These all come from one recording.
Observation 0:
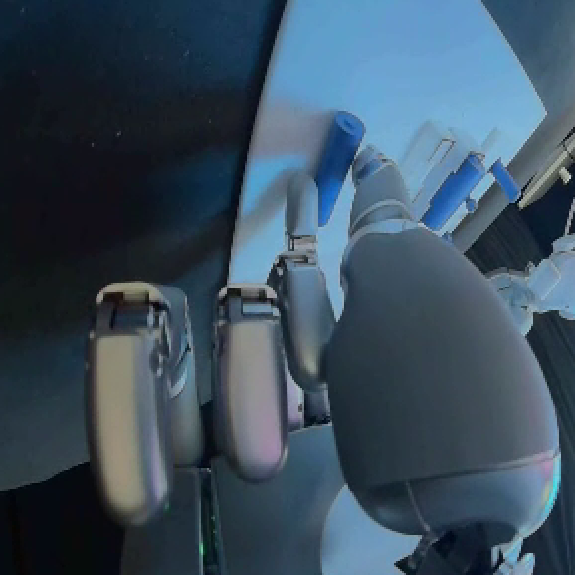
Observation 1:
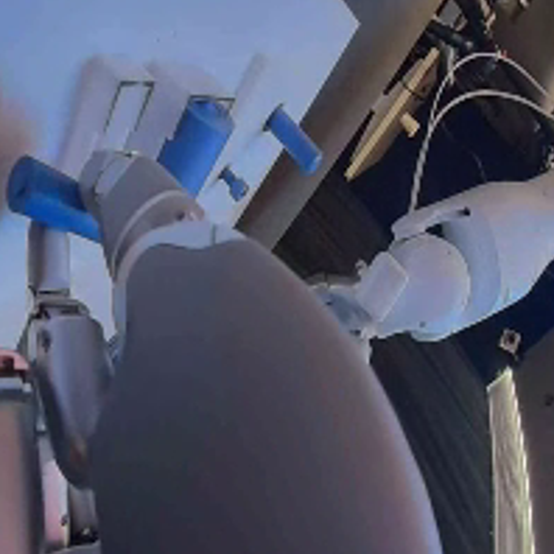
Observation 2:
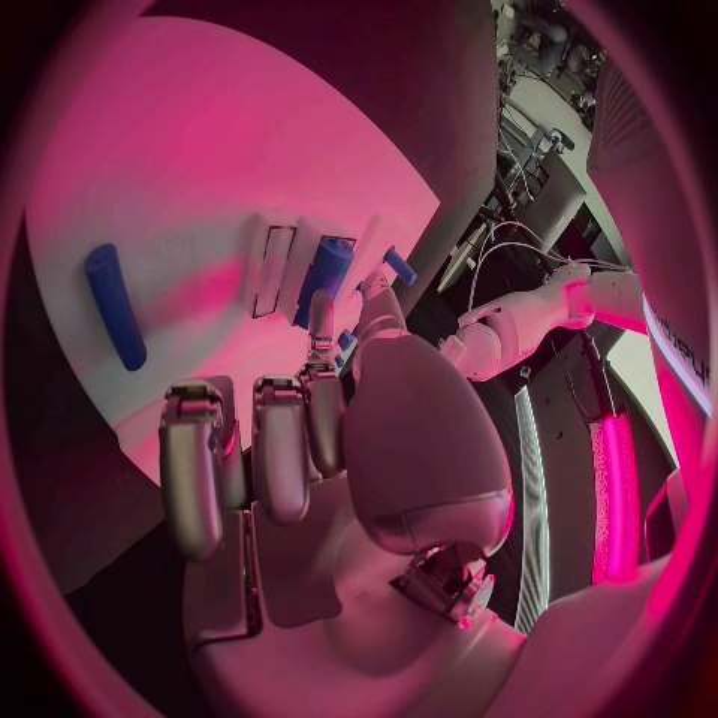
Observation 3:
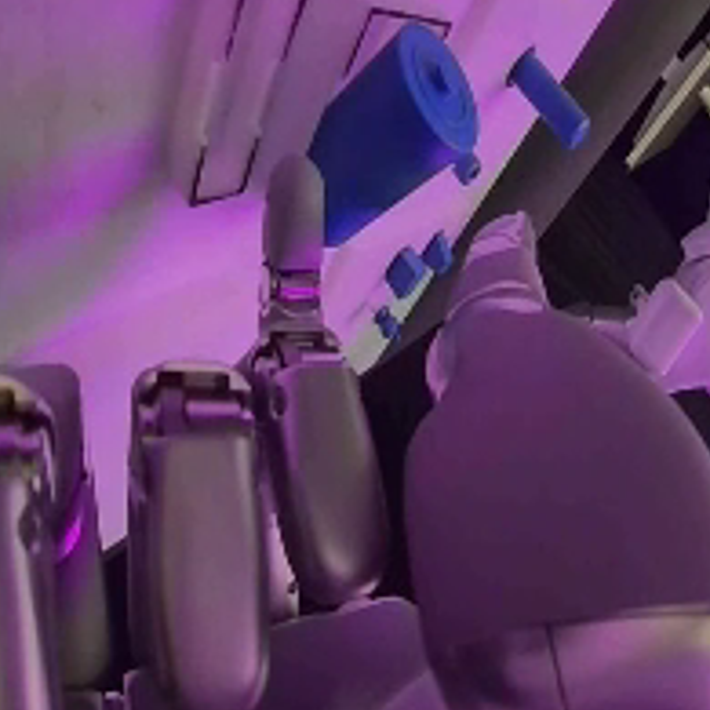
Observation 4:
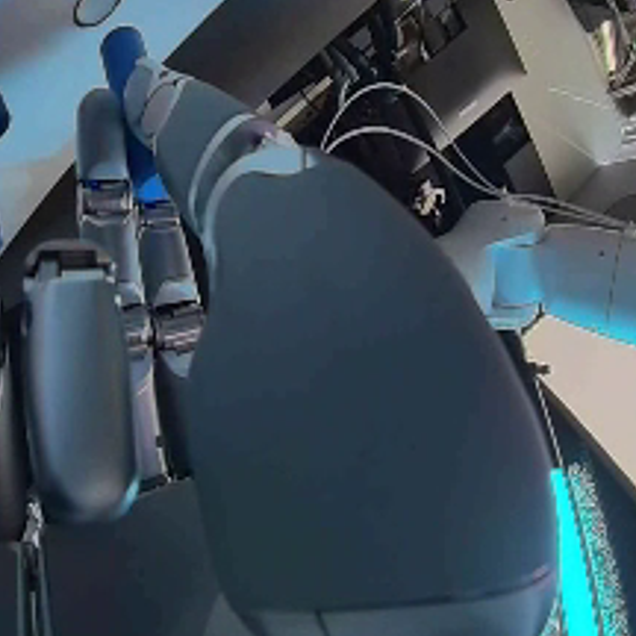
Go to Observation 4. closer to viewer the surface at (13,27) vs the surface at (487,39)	surface at (13,27)
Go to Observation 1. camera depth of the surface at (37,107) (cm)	9.9
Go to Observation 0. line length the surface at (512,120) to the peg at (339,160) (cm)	22.8
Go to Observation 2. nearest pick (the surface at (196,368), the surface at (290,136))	surface at (290,136)
